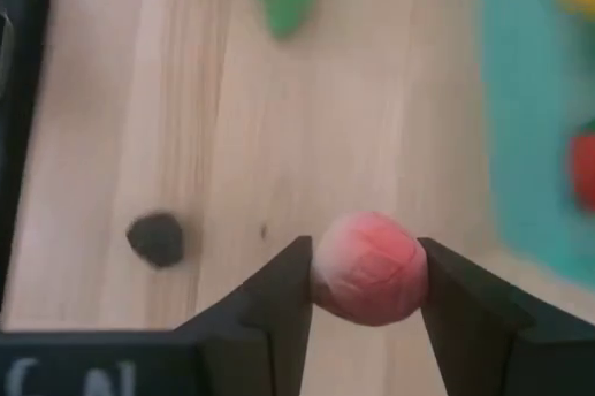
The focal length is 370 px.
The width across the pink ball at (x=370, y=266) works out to 2.7 centimetres.
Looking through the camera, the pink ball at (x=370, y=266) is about 8.4 centimetres away.
